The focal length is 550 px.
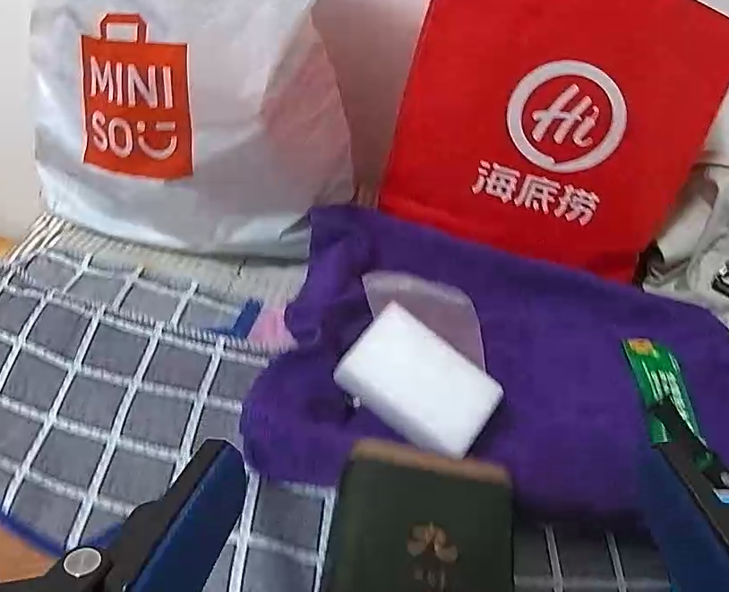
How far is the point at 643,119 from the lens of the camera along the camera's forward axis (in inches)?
13.57

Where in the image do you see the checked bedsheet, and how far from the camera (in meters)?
(48, 394), 0.289 meters

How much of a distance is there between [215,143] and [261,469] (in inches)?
7.34

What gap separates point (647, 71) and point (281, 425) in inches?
12.83

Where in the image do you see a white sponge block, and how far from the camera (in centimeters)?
(420,385), 29.2 centimeters

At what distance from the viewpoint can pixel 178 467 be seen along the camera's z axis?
0.279 meters

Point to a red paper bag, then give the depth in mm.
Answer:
(559, 98), 348 mm

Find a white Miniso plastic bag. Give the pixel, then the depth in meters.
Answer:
[183,36], 0.265 meters

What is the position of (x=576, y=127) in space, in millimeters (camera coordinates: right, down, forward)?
(148, -121, 358)

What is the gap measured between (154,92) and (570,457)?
33.8cm

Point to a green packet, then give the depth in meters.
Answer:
(662,394), 0.374 meters

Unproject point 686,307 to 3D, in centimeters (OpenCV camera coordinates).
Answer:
(28.1, 1.0, 42.5)

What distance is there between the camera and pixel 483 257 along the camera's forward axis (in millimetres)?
423

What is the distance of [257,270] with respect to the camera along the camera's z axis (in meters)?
0.405

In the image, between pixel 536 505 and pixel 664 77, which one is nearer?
pixel 536 505

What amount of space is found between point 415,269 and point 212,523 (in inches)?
13.12

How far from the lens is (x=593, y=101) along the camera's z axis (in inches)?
13.52

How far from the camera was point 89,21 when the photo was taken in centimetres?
27.0

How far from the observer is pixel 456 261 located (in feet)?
1.382

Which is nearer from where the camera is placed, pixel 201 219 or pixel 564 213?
pixel 201 219

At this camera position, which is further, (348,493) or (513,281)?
(513,281)

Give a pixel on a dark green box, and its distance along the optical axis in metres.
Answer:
[415, 591], 0.194 metres

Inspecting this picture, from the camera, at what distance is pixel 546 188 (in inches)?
15.51
